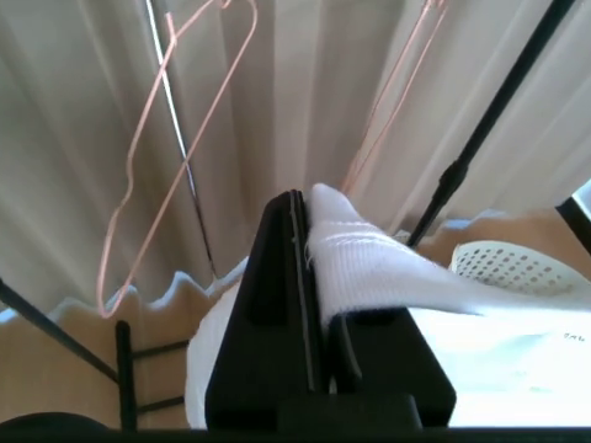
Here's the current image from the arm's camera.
The z-distance from the camera to pixel column 152, row 129 is 76.5 cm.
Between pixel column 458, row 58 and pixel column 532, row 220, the nearer to the camera turns out to be pixel column 458, row 58.
The camera depth at pixel column 85, row 265 is 109.0 cm.
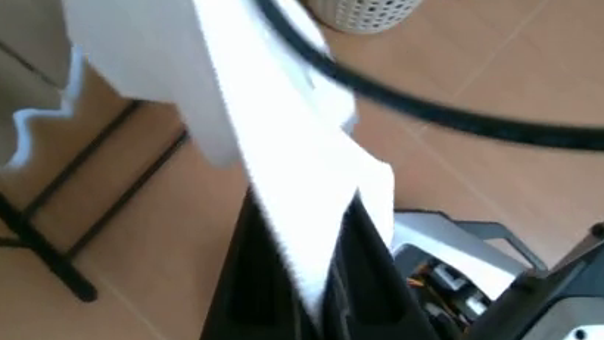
The z-distance from the camera to pixel column 139, row 127 is 127.4 cm.
Between pixel column 573, row 13 and pixel column 11, row 78, the nearer to the camera turns out to be pixel column 11, row 78.
The camera depth at pixel column 84, row 147 is 125.3 cm.
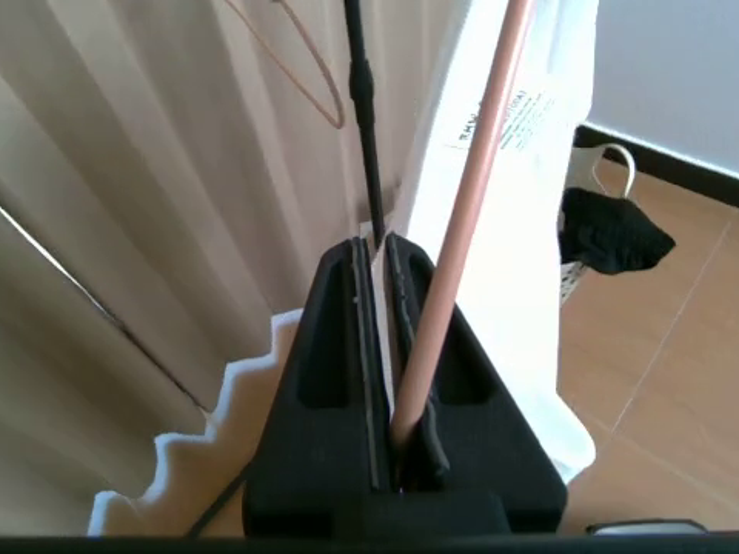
The z-distance from the camera to pixel column 46, row 79 is 61.3 cm.
Between pixel column 687, row 59 and pixel column 136, row 431, the nearer to the camera turns out to be pixel column 136, row 431.
The camera depth at pixel column 675, row 287 is 138.9 cm.
